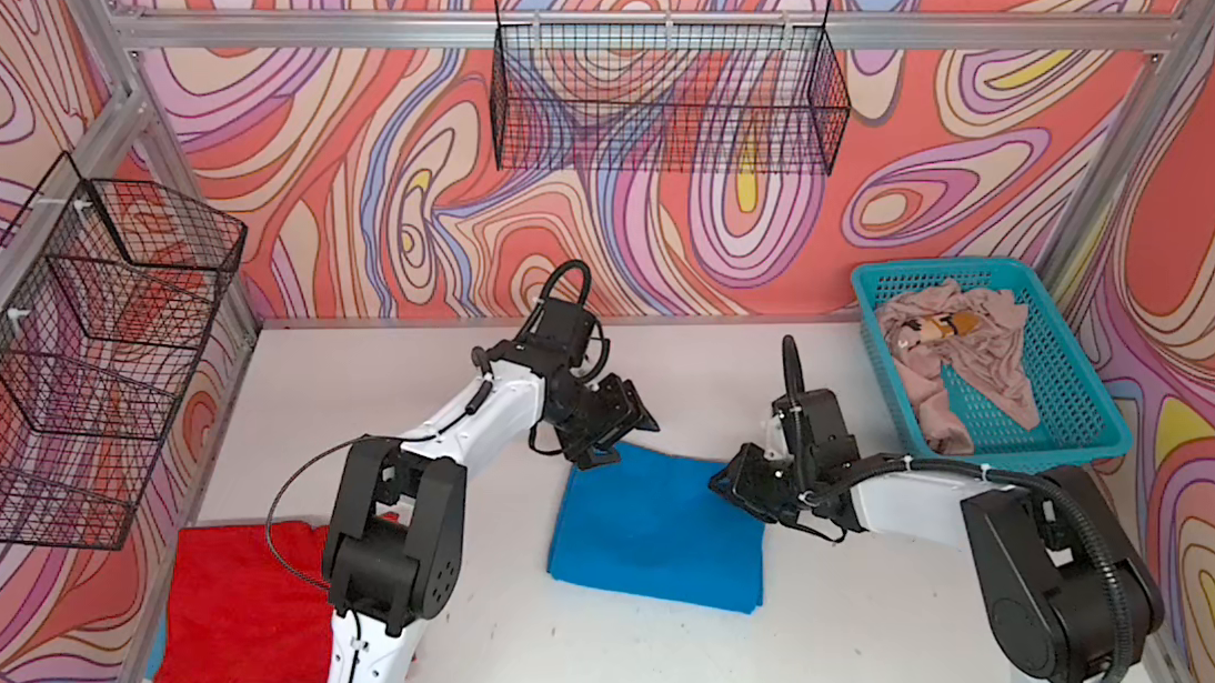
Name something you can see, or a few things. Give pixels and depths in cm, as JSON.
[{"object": "beige t shirt", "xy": [980, 334], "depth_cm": 117.7}, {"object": "aluminium horizontal back bar", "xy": [133, 31], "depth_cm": 90.7}]
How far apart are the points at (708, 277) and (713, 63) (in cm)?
31.6
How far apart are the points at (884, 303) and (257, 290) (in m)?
0.936
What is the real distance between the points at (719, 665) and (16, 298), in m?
0.775
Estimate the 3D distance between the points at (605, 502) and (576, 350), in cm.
21.2
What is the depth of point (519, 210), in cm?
113.4
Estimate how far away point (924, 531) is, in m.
0.673
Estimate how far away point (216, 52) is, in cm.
95.9
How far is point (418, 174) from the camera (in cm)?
109.2
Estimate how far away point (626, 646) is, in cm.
91.7
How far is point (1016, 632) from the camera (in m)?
0.557
